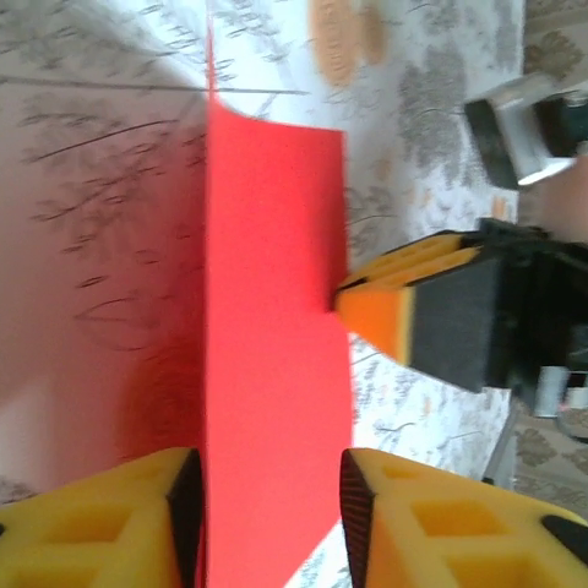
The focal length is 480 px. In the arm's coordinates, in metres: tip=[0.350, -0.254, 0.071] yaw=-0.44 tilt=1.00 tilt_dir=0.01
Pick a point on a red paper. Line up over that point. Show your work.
Red paper: at (278, 380)
Going straight down, the gripper lands at: (99, 416)
Offset right in the image ≈ 0.082 m
Offset up in the image ≈ -0.008 m (as if seen from straight overhead; perspective puts the point's pixel above the landing spot)
Image right, in the arm's axes = (cos(yaw), sin(yaw)) = (cos(-0.44), sin(-0.44)) = (0.905, -0.426)
Image up, in the arm's axes = (-sin(yaw), cos(yaw)) = (0.426, 0.905)
Move = offset right × image right + offset up × image up = 0.082 × (0.905, -0.426) + (-0.008) × (0.426, 0.905) = (0.071, -0.042) m
Target = tip + move = (0.350, -0.254) + (0.071, -0.042) = (0.421, -0.296) m
Length of the move = √(0.071² + (-0.042)²) = 0.082 m
Lined up already (within 0.02 m)? 0.082 ≥ 0.02, so no
